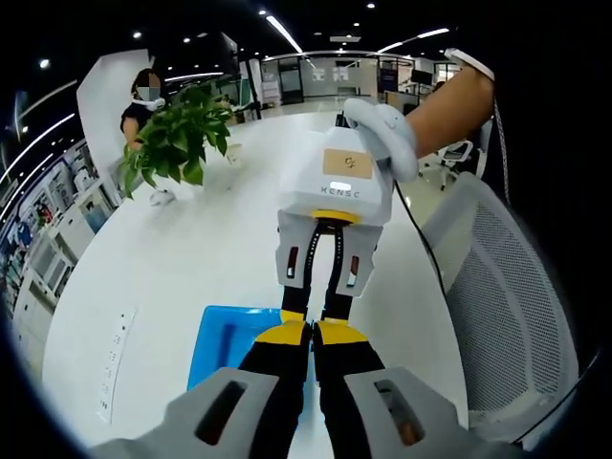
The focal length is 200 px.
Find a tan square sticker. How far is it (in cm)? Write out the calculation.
Position in the image: (345, 163)
Endpoints: (324, 161), (371, 165)
Span in pixels = √((371 − 324)² + (165 − 161)²) = 47 px
Actual span ≈ 2.5 cm
Distance = focal length × actual span / span in pixels = 200 × 2.5 / 47 = 10.6 cm
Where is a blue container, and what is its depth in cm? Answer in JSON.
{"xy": [230, 329], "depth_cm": 25.5}
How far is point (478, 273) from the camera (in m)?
0.24
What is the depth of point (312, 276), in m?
0.32
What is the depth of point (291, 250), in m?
0.17
